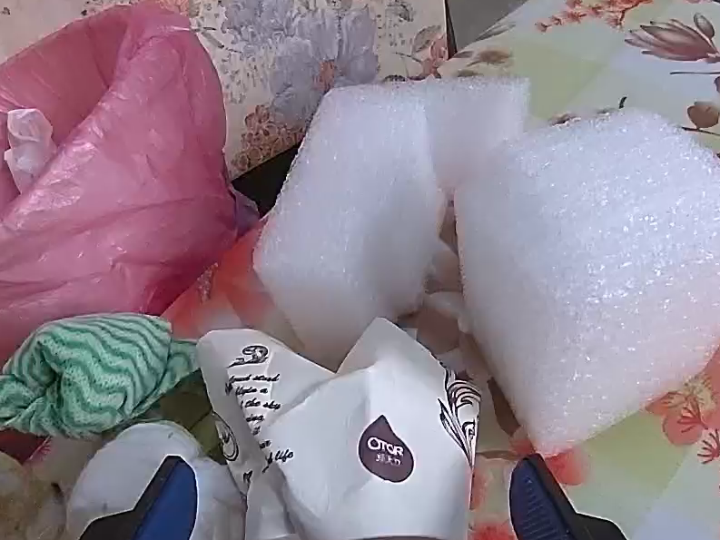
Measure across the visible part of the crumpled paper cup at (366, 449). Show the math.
Physical size ≈ 5.9 cm
Edge pixels: (227, 460), (474, 442)
Size in pixels = √((474 - 227)² + (460 - 442)²) = 248 px
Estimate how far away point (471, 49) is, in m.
0.263
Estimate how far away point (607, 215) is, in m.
0.102
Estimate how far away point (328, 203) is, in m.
0.152
